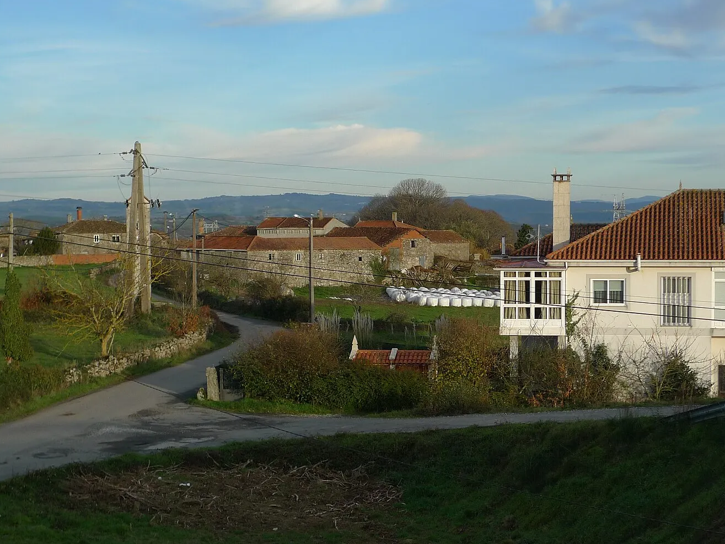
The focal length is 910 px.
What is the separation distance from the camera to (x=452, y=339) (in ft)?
86.3

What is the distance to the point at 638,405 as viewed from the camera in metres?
21.3

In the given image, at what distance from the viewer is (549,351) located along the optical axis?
1028 inches

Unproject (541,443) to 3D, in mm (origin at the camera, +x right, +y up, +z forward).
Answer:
(3420, -3268, 17096)

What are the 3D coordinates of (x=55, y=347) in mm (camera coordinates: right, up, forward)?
(-11285, -2799, 33983)

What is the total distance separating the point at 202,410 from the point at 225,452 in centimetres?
554

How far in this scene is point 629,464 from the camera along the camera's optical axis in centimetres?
1425

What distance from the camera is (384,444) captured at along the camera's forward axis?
64.6 feet

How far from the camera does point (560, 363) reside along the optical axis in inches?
988

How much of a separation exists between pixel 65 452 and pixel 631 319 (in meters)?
17.9

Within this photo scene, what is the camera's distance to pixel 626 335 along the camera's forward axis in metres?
28.7

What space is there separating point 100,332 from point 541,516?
19.5 metres

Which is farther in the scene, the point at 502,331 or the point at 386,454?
the point at 502,331

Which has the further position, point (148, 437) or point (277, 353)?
point (277, 353)

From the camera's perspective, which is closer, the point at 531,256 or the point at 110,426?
the point at 110,426

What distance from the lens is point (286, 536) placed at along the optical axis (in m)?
14.9

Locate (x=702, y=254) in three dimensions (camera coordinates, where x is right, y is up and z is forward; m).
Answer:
(11.26, 0.59, 29.46)

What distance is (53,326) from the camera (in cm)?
3256

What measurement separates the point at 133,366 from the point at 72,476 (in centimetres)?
1372

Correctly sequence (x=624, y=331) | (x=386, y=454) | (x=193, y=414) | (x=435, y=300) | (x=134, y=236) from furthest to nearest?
(x=435, y=300) > (x=134, y=236) > (x=624, y=331) > (x=193, y=414) > (x=386, y=454)

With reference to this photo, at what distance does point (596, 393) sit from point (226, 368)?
35.2 ft

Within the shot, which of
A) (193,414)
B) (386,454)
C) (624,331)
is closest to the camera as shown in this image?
(386,454)

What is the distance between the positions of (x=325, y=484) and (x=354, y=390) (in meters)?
7.67
